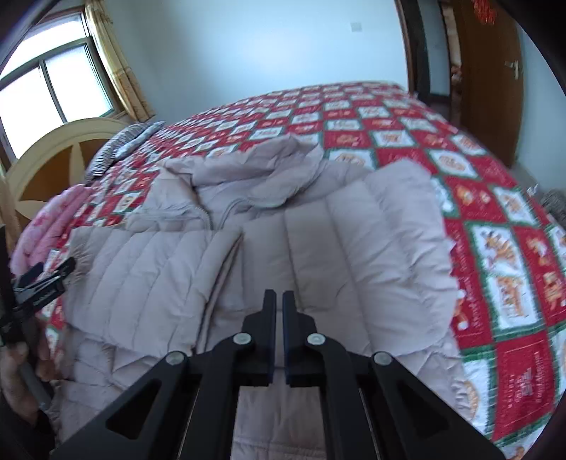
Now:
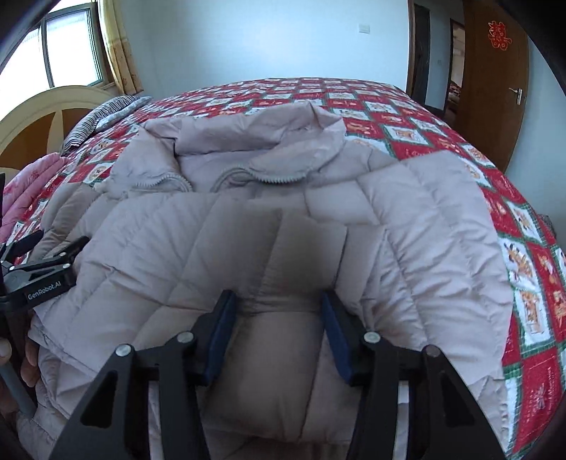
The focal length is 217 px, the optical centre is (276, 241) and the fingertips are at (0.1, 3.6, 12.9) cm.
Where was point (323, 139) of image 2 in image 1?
[302, 166]
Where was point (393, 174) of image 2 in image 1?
[350, 191]
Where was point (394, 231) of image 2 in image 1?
[343, 238]
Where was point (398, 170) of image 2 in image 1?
[356, 187]
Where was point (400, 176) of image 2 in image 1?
[356, 192]
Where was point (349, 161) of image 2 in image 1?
[327, 179]
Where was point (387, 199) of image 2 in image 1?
[341, 214]
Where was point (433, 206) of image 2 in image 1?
[378, 214]
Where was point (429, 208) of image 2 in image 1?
[374, 217]
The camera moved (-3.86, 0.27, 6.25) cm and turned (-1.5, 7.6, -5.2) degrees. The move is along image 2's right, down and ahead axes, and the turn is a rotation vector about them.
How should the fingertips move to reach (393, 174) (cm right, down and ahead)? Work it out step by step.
Same point in image 1: (350, 191)
Lens distortion: too large to triangulate
Depth ~ 14.2 cm
Right of the camera ~ 8.9 cm
Down from the camera ~ -5.1 cm
Offset = (right, down, depth) - fingertips = (8.9, -5.1, 14.2) - (0.1, 3.6, 12.9) = (8.8, -8.7, 1.3) cm
Between the fingers? no
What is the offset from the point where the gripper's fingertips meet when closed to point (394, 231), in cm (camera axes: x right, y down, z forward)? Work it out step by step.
Same point in image 1: (343, 238)
Lens distortion: too large to triangulate
Depth ~ 11.9 cm
Right of the camera ~ 7.2 cm
Down from the camera ~ -0.6 cm
Offset = (right, down, depth) - fingertips = (7.2, -0.6, 11.9) - (0.1, 3.6, 12.9) = (7.1, -4.2, -1.0) cm
Between the fingers? no
